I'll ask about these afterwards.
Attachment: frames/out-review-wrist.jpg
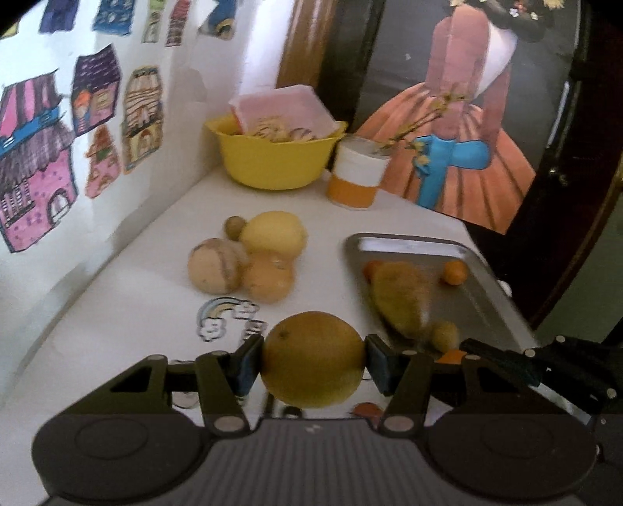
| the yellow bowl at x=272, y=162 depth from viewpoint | 369 mm |
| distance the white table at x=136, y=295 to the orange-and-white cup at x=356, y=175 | 331 mm |
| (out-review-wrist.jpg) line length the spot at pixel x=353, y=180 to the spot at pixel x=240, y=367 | 367 mm |
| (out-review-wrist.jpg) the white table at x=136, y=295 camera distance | 217 mm |
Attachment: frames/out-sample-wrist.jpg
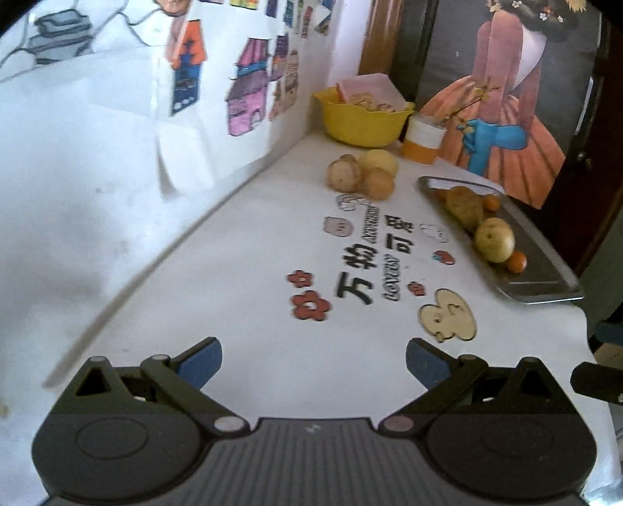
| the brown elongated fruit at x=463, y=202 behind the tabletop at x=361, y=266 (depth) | 81 mm |
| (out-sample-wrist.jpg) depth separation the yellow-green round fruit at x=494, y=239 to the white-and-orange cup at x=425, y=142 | 232 mm |
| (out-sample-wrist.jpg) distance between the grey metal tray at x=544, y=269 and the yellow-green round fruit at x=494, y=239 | 144 mm |
